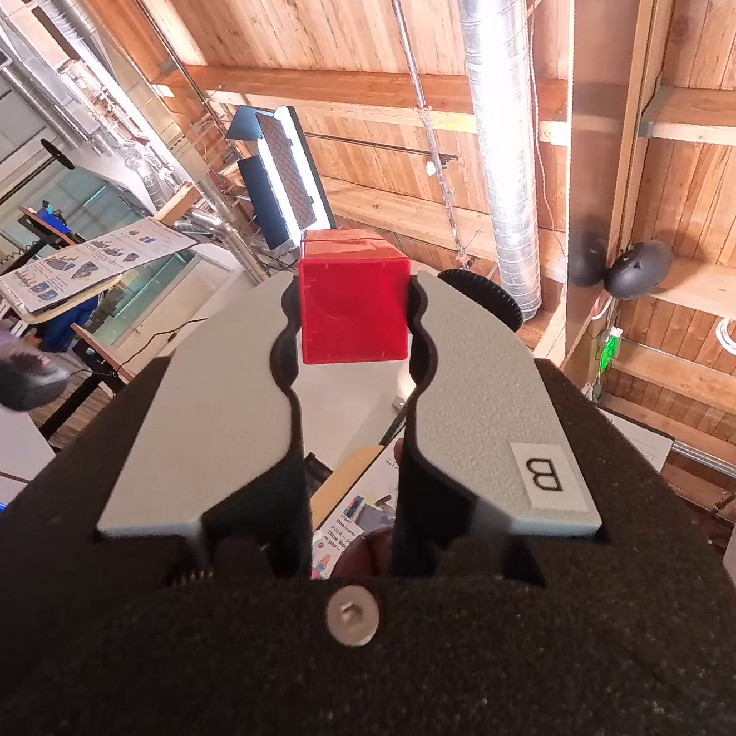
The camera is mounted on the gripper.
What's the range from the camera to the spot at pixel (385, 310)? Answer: 127 mm.
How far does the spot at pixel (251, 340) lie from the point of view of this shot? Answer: 97 mm.
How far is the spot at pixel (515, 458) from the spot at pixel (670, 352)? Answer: 4684 mm.
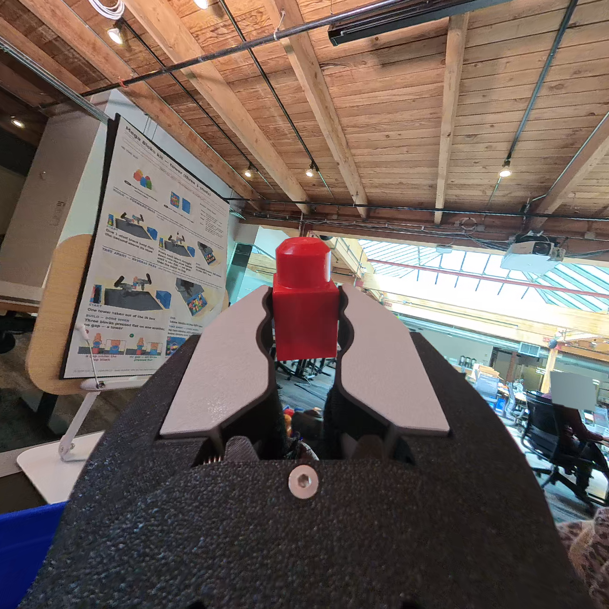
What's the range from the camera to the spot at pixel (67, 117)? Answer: 4129 mm.
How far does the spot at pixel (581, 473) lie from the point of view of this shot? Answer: 2702 mm.
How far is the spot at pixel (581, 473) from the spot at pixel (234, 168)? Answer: 6508 mm.
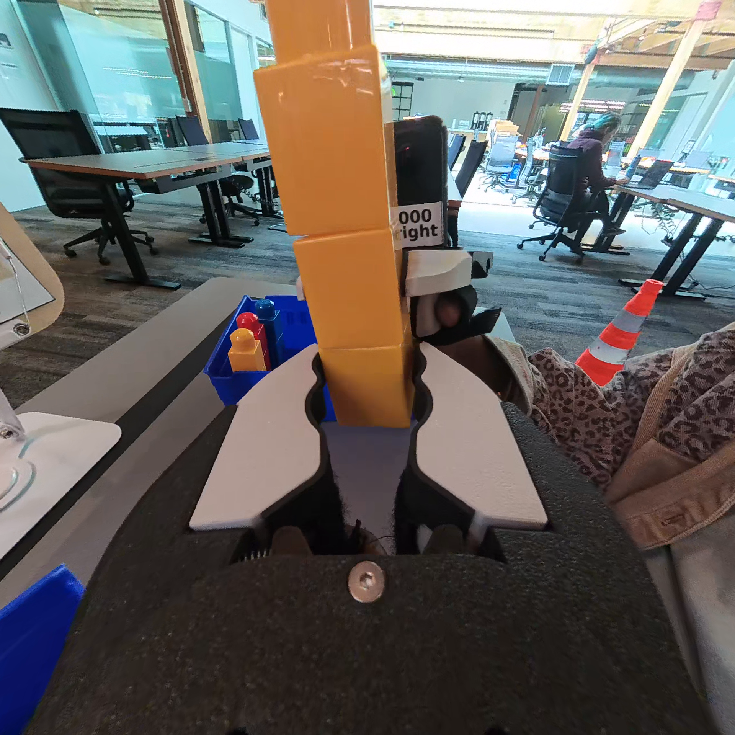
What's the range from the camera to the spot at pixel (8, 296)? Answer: 308 mm.
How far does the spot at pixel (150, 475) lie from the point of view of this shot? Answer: 362 mm.
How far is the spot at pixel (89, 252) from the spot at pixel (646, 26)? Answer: 7885 mm.
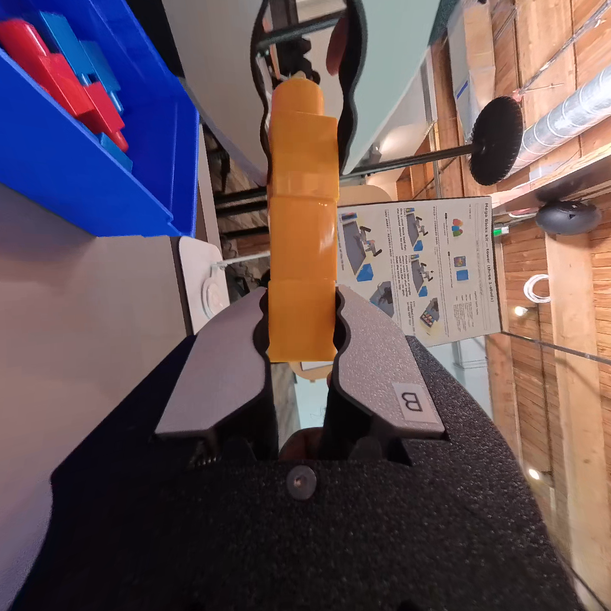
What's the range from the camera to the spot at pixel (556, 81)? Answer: 2379 mm.
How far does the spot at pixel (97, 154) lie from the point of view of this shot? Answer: 165 mm.
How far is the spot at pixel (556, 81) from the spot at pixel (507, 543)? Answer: 3898 mm.
